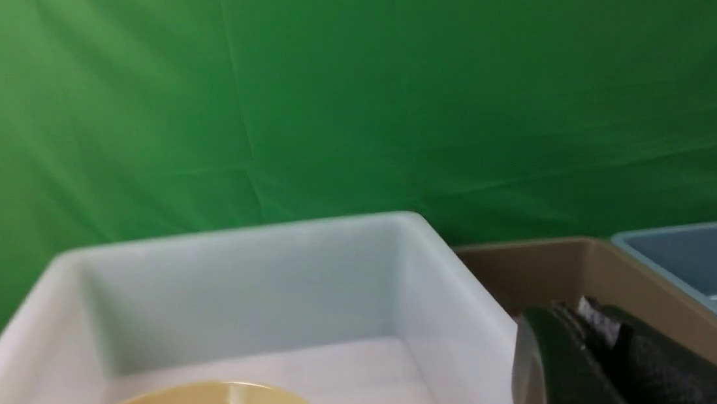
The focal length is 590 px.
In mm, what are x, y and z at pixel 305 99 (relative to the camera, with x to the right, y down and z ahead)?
(-62, -119, 682)

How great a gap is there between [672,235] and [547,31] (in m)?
0.303

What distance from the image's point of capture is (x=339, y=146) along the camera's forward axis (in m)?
0.702

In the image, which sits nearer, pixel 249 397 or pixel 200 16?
pixel 249 397

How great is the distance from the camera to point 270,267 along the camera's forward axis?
686mm

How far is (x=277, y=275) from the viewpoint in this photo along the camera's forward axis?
0.690 m

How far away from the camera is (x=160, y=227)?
0.708 metres

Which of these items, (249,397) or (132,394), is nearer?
(249,397)

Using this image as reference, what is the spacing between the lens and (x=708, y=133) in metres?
0.735

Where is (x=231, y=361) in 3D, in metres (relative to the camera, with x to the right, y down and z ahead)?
(-0.151, 0.190, 0.700)

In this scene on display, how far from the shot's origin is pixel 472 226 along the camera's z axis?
2.454 ft

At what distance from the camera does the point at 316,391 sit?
63.6 centimetres

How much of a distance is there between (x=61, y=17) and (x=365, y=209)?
40.0cm

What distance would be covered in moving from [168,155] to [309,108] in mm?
173

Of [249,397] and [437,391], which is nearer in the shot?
[249,397]

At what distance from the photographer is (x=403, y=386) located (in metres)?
0.638

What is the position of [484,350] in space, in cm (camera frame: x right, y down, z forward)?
(10.0, 11.8, 47.2)

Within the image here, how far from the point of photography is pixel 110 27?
0.637 m

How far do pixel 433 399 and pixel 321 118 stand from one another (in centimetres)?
33.4

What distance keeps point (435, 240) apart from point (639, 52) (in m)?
0.334

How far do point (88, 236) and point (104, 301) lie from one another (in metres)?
0.084
